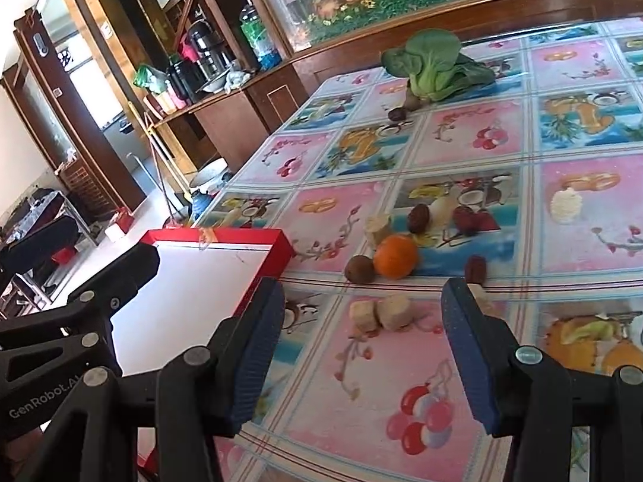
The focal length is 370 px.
If the camera moved only as far as the orange near (398, 255) is away, would it still fall short of the green leafy vegetable near (434, 65)?
1. no 2. yes
2
If the green leafy vegetable near (434, 65) were pushed sideways toward the image's nearest edge, would it go right or left?
1. left 2. right
2
